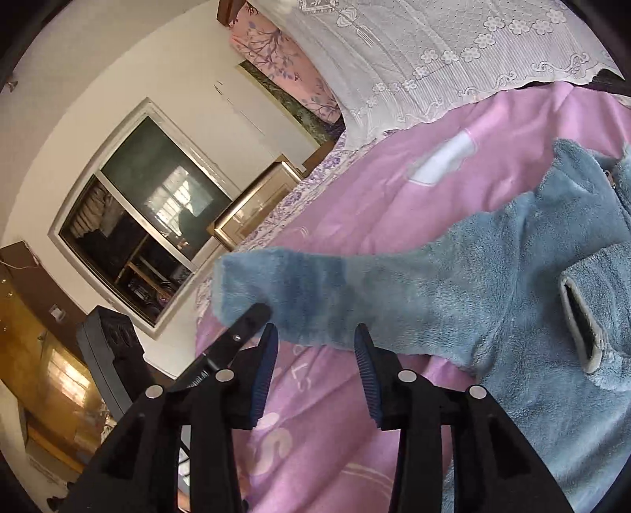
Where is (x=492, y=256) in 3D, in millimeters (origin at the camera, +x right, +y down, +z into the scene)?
(142, -10, 160)

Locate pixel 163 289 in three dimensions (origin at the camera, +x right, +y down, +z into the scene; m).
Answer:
(-1.183, 0.161, 1.589)

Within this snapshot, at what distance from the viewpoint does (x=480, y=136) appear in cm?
29.9

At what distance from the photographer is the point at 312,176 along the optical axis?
802mm

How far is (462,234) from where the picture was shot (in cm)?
19.8

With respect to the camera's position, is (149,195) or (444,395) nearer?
(444,395)

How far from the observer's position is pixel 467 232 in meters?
0.193

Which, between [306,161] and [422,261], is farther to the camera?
[306,161]

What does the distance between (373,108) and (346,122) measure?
0.536ft

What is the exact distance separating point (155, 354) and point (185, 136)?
1.500 meters

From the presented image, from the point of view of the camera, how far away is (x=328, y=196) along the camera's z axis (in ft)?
1.898

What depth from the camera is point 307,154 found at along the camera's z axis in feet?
4.717

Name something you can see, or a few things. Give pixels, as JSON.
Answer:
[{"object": "jacket", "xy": [544, 299]}]

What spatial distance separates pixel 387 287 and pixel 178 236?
61.04 inches

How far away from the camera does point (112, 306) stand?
121.2 cm

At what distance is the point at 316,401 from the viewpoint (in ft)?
0.716

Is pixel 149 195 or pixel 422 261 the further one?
pixel 149 195

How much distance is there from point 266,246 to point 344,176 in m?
0.281
